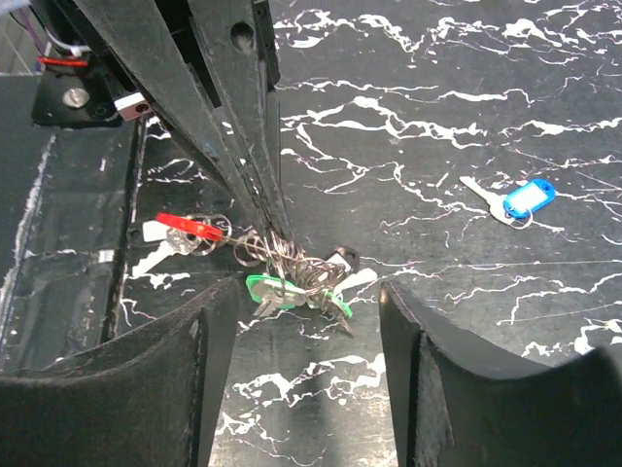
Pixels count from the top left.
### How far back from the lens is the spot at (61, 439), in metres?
It's 0.054 metres away.

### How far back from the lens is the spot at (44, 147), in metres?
It's 0.340 metres away.

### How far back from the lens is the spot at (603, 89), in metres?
It's 0.380 metres away.

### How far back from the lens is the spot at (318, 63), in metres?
It's 0.385 metres away.

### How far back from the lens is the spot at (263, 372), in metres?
It's 0.269 metres away.

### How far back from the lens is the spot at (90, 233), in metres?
It's 0.311 metres away.

